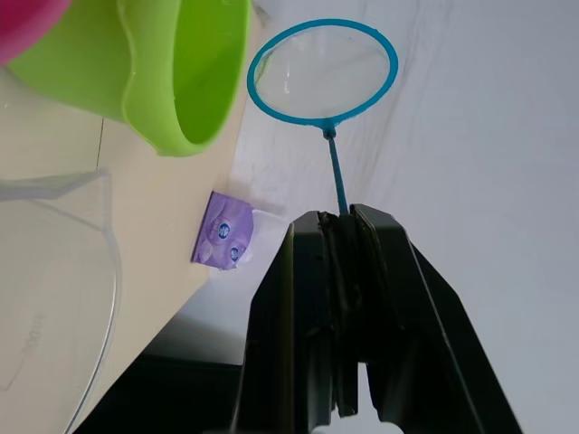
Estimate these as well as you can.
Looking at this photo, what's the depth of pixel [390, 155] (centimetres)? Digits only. 66.2
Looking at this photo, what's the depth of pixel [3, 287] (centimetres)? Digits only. 22.0
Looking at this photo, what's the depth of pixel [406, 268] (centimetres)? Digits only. 6.4
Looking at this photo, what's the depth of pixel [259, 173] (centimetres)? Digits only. 71.1
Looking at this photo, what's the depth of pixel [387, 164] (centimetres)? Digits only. 66.6
